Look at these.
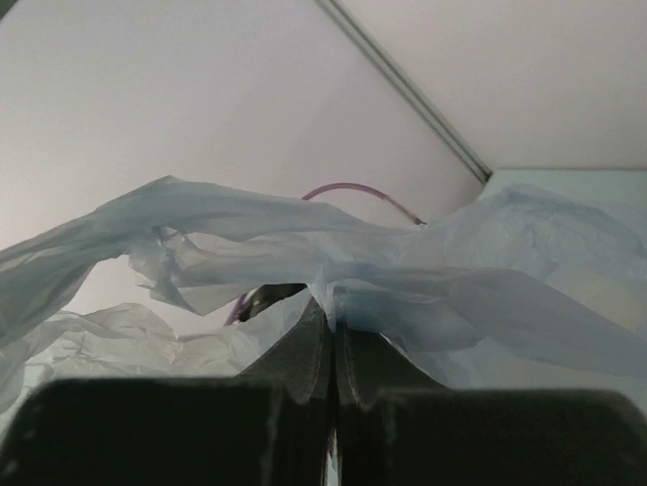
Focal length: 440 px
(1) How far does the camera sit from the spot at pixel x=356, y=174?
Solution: About 39.1 inches.
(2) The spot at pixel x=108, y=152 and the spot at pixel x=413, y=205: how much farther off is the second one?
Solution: Roughly 11.9 inches farther from the camera.
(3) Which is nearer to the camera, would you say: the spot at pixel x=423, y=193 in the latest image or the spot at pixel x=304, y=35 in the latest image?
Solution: The spot at pixel x=304, y=35 in the latest image is closer to the camera.
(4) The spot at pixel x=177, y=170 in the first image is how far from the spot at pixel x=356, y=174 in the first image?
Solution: Looks like 15.2 inches.
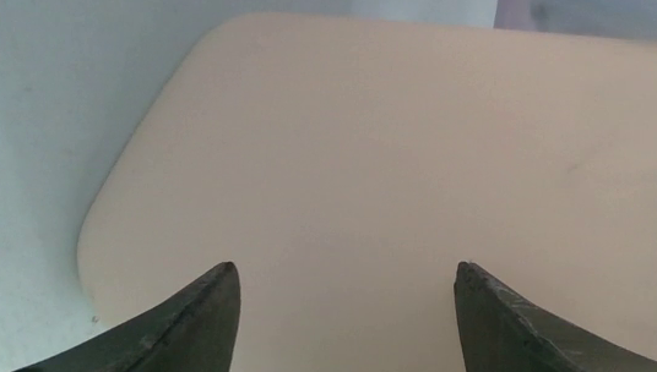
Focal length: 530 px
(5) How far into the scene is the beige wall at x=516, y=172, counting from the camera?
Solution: It's 6.3 inches away.
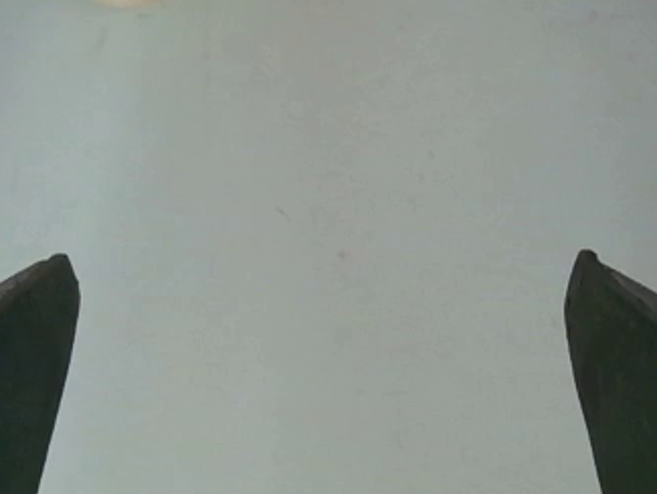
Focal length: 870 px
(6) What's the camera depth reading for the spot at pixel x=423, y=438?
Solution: I'd say 20.2 inches.
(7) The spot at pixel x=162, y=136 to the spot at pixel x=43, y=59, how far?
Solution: Best guess: 7.1 inches.
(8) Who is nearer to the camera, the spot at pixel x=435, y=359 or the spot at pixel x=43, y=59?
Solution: The spot at pixel x=435, y=359 is nearer the lens.
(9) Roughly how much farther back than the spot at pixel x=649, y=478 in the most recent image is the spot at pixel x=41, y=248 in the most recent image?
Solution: Close to 23.5 inches.
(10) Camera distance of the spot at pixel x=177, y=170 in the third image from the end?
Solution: Depth: 32.6 inches.
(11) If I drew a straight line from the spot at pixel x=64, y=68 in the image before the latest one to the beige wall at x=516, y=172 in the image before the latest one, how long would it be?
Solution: I get 6.8 inches.
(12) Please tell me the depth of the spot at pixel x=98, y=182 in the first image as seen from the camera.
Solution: It's 30.5 inches away.
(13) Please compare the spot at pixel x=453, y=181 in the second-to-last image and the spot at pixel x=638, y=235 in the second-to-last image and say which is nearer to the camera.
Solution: The nearer one is the spot at pixel x=638, y=235 in the second-to-last image.
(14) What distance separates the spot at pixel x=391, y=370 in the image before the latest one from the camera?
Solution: Around 5.7 inches.
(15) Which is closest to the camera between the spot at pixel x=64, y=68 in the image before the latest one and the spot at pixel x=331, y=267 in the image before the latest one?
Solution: The spot at pixel x=331, y=267 in the image before the latest one, I think.
